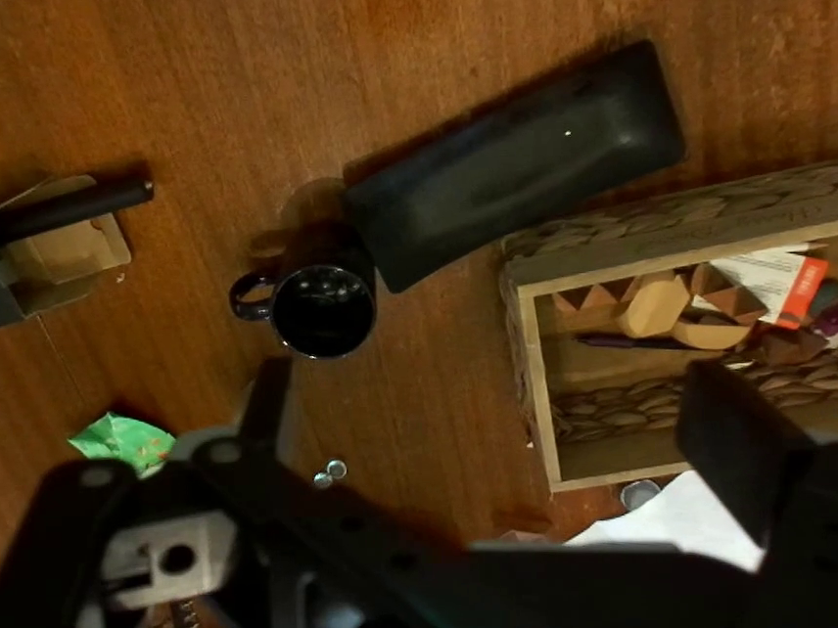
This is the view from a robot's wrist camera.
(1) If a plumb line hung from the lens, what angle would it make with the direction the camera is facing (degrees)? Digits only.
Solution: 27
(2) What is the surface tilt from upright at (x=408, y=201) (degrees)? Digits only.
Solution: 80
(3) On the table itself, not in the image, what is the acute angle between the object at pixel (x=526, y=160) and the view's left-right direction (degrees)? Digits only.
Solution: 26
